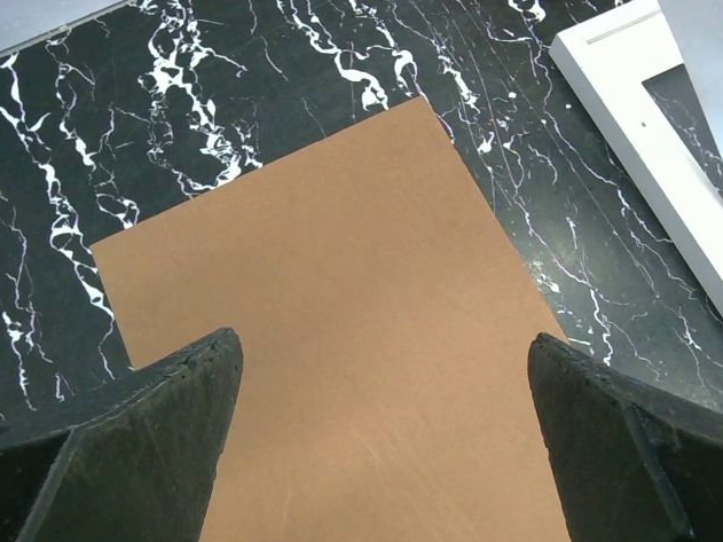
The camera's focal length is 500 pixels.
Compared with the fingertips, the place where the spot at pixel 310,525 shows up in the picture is lower.
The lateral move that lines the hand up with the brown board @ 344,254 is 3.5 centimeters left.
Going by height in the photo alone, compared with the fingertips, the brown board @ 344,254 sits higher.
